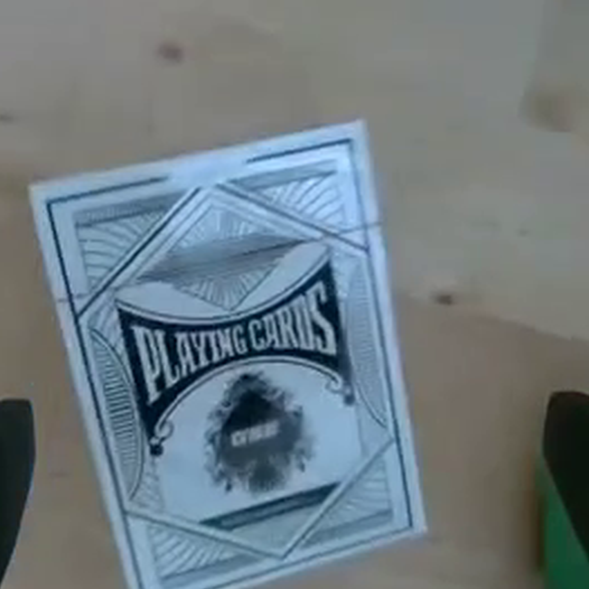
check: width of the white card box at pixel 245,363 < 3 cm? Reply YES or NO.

NO

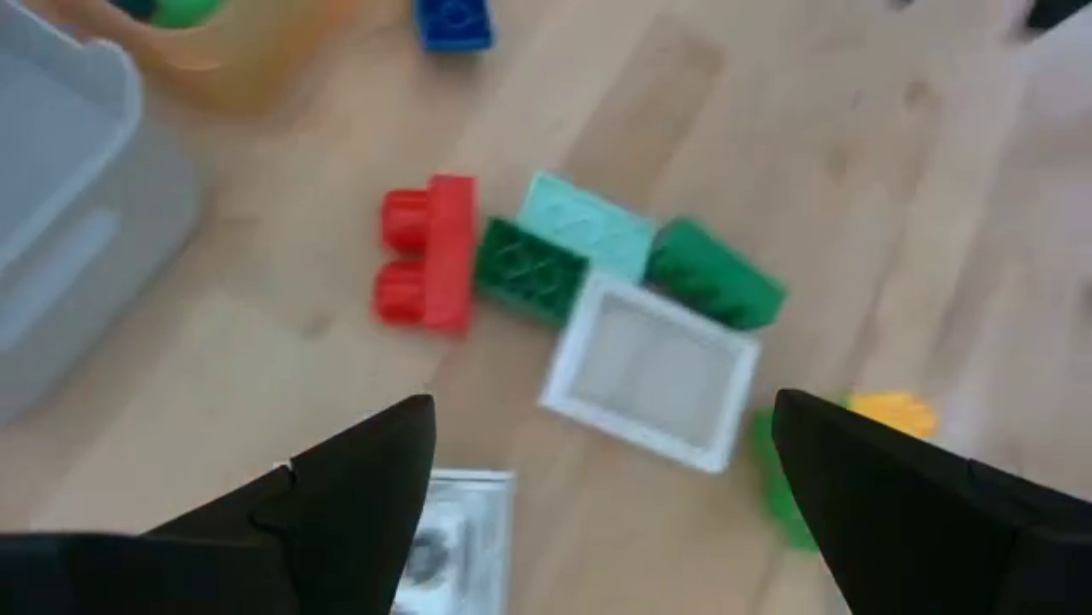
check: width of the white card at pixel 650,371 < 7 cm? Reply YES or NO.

NO

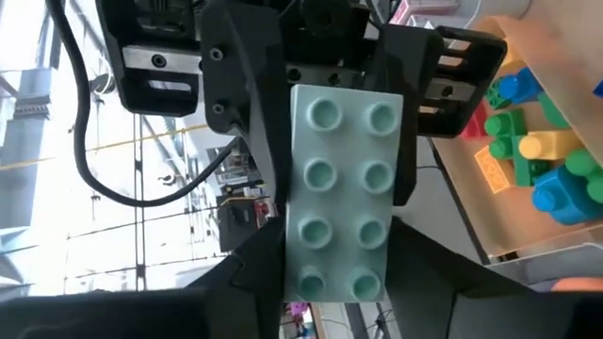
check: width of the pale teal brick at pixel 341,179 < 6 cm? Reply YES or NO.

YES

